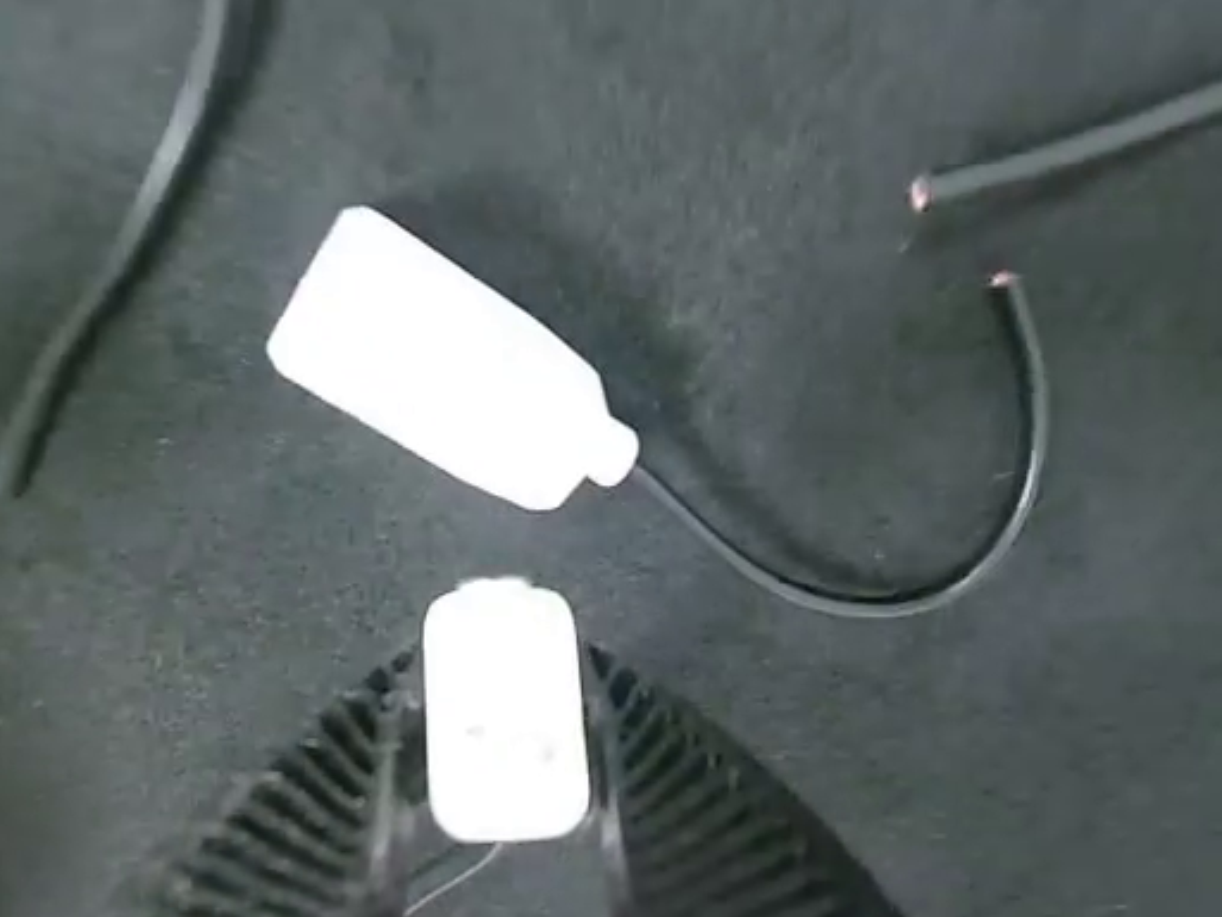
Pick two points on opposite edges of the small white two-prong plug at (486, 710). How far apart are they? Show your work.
True span ≈ 1.7 cm
Opposite edges: (424, 713), (581, 707)
Span in the image = √((581 − 424)² + (713 − 707)²) = 157 px
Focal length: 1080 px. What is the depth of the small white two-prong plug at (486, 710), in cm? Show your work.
Depth = focal length × true span ÷ span in the image = 1080 × 1.7 ÷ 157 = 11.7 cm
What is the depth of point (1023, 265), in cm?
17.0
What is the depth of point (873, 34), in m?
0.156
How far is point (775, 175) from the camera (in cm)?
16.6
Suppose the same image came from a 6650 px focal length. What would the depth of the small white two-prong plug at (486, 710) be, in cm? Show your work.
Depth = focal length × true span ÷ span in the image = 6650 × 1.7 ÷ 157 = 72.0 cm
